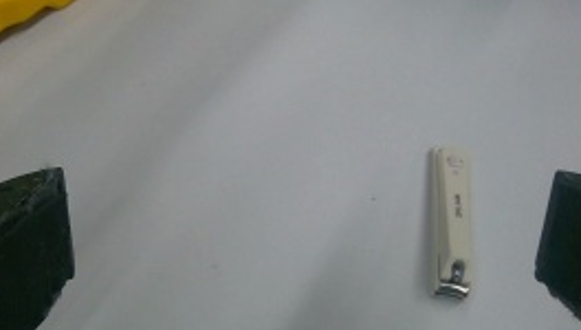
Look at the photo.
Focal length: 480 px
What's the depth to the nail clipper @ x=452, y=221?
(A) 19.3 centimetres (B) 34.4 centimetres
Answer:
A
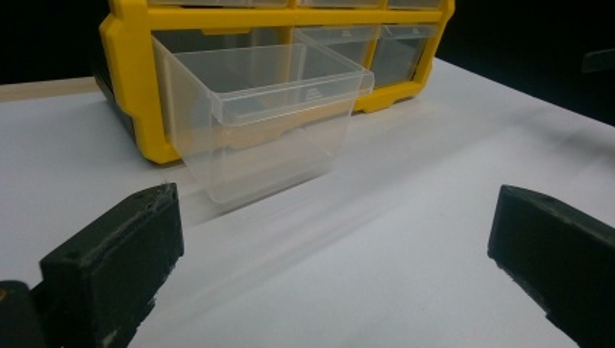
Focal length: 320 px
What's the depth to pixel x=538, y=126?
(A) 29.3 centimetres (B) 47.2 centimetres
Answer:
B
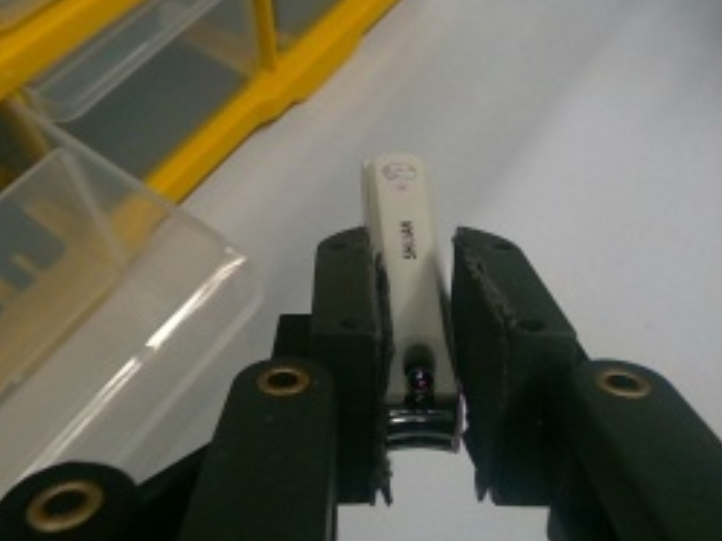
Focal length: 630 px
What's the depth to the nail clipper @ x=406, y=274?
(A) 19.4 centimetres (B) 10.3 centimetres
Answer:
B
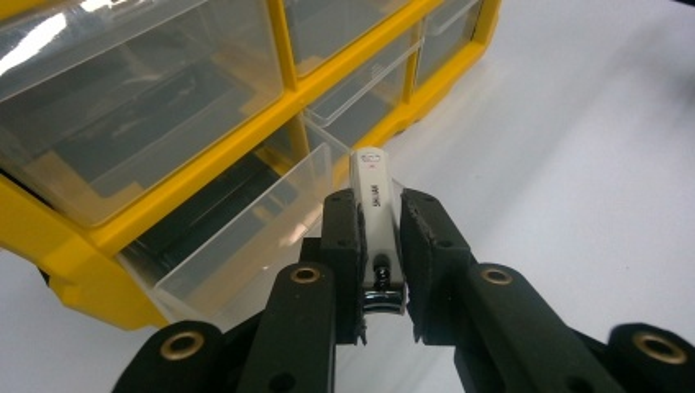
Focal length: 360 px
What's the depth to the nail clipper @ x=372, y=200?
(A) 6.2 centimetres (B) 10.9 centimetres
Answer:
B
